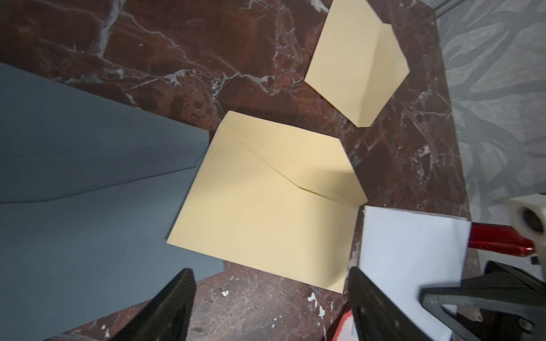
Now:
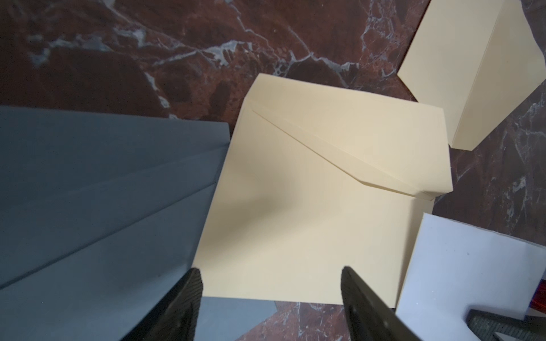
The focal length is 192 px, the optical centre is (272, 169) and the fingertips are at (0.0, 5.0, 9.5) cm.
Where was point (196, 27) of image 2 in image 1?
[156, 64]
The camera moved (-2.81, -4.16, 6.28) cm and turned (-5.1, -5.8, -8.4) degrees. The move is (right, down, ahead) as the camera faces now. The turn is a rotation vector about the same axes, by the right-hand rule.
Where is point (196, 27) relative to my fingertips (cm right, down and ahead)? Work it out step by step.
Same point in image 1: (156, 64)
Lens distortion: small
With the camera's turn undone = (156, 64) rotated by (5.1, 5.8, 8.4) degrees = (193, 32)
Parallax in y = 32 - 27 = 5 px, too small to triangulate
Estimated depth ≈ 10.5 cm
Right of the camera ≈ -4.2 cm
Down from the camera ≈ -7.3 cm
Offset = (right, down, depth) - fingertips = (-4.2, -7.3, 10.5) - (0.0, 5.0, 9.5) = (-4.2, -12.3, 1.0) cm
Between the fingers? no
